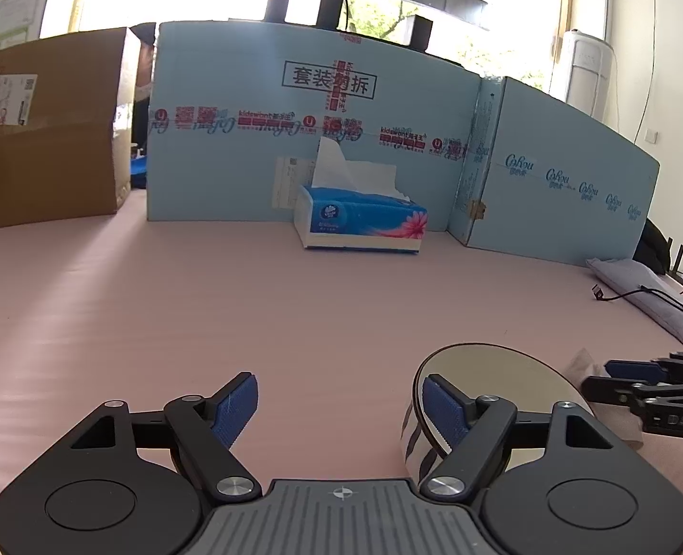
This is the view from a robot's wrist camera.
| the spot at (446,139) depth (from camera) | 52.5 cm |
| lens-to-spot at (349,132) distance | 48.4 cm |
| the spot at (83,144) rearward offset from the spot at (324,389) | 16.2 cm |
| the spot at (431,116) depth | 50.2 cm |
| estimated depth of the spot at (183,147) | 42.4 cm |
